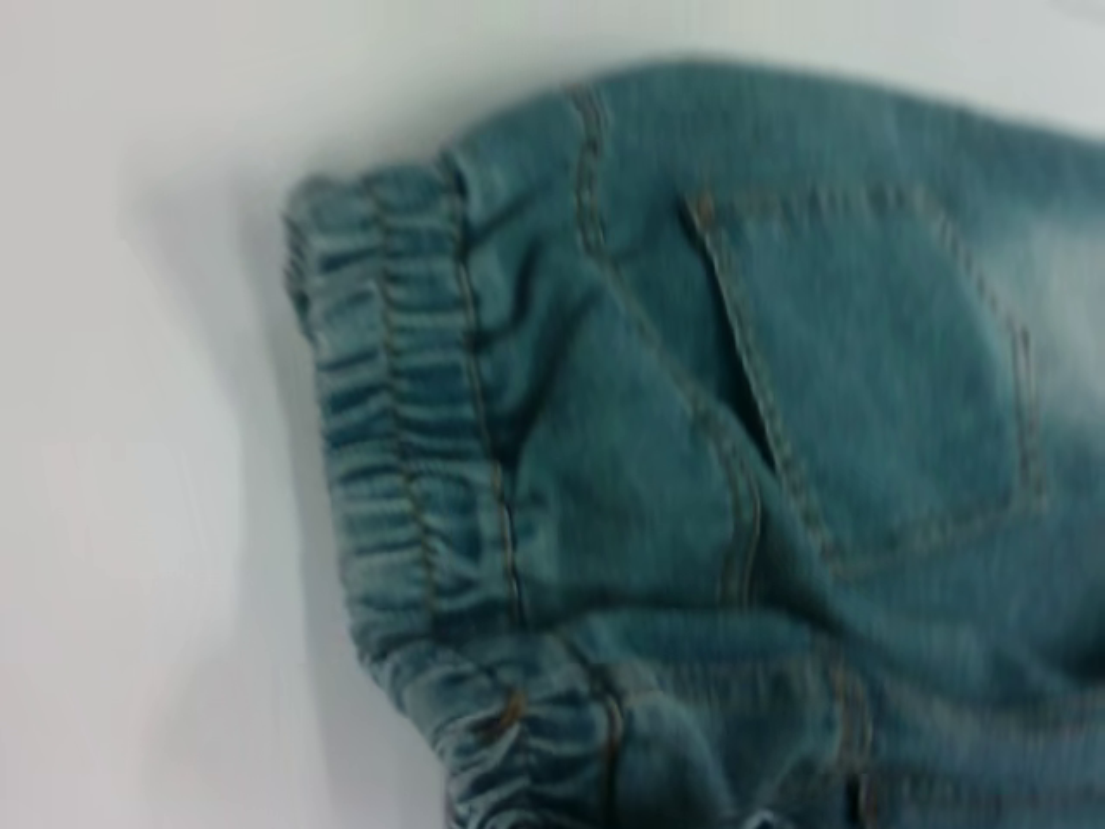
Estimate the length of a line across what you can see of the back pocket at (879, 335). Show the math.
True size ≈ 12.0 cm
Opposite edges: (830, 188), (949, 542)
Size in the image = √((949 - 830)² + (542 - 188)²) = 373 px
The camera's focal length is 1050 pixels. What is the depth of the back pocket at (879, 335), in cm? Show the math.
Distance = focal length × true size / size in the image = 1050 × 12.0 / 373 = 33.8 cm
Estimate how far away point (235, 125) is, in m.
0.256
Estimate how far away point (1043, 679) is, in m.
0.311
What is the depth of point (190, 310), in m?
0.238
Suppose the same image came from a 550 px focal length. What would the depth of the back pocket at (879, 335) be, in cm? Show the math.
Distance = focal length × true size / size in the image = 550 × 12.0 / 373 = 17.7 cm
